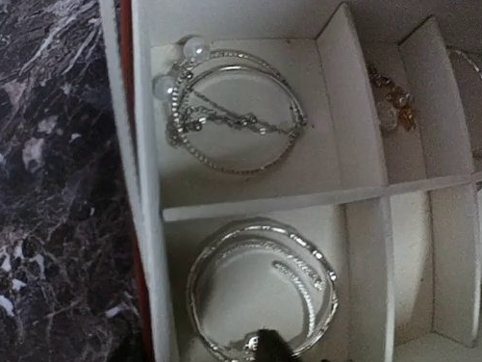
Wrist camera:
Side to side, the width of the mixed jewelry at <174, 88> is about 0.065m.
From the viewpoint of this photo, the mixed jewelry at <174, 88> is 0.144m away.
